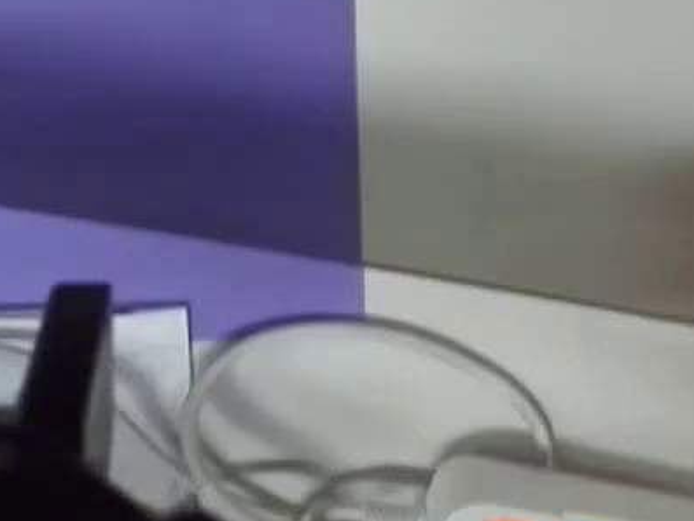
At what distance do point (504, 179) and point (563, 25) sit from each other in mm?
77

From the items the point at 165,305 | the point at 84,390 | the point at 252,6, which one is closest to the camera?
the point at 84,390

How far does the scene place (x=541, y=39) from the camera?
0.56 m

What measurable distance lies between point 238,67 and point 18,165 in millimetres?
112

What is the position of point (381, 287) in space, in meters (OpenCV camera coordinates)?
(0.016, 0.013, 0.622)

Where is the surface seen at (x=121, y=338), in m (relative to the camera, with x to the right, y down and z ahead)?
(-0.110, 0.038, 0.618)

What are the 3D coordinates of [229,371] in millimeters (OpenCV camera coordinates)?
(-59, 55, 639)

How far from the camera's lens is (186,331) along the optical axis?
0.62 meters

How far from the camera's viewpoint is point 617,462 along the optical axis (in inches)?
27.16

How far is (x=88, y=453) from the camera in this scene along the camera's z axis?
0.436 ft

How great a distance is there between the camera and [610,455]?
2.253ft

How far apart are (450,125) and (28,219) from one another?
199mm

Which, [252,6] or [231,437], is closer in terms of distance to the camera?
[252,6]

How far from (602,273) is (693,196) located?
5.6 centimetres

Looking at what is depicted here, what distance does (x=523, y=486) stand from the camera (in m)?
0.66

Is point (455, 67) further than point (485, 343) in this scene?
No

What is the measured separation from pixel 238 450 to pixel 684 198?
254mm

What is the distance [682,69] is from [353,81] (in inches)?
5.67

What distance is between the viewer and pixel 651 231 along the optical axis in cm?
62.0

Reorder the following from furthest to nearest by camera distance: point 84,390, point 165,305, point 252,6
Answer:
point 165,305
point 252,6
point 84,390

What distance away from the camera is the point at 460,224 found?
0.61m

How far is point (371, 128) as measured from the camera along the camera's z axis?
1.897ft
